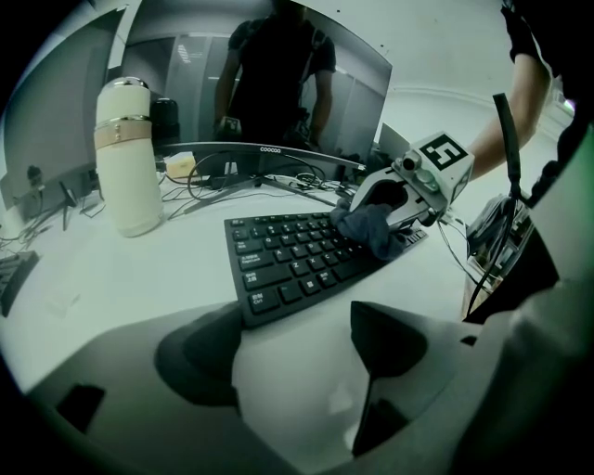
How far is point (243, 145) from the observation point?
9.29 inches

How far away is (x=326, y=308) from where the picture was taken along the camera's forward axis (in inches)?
4.48

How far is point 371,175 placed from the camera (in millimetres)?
204

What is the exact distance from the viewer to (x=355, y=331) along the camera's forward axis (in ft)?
0.235

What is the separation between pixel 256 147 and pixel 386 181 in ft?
0.811

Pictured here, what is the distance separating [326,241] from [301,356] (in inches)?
4.77

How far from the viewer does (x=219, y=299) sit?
0.103 m

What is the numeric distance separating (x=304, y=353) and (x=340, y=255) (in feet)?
0.342

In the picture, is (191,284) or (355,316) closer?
(355,316)

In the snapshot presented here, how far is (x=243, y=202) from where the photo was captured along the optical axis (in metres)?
0.272

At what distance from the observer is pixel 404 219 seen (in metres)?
0.158

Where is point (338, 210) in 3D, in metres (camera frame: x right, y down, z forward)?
(0.058, -0.038, 0.197)

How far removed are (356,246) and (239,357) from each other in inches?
6.82

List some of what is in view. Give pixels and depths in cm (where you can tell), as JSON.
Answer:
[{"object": "curved monitor", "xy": [269, 84]}, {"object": "cloth", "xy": [370, 229], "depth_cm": 16.1}, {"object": "white flask", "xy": [125, 158]}]

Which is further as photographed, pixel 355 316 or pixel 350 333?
pixel 350 333

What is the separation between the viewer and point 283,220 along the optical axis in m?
0.182

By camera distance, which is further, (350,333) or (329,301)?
(329,301)

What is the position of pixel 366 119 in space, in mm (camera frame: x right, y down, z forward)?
(193, -335, 306)
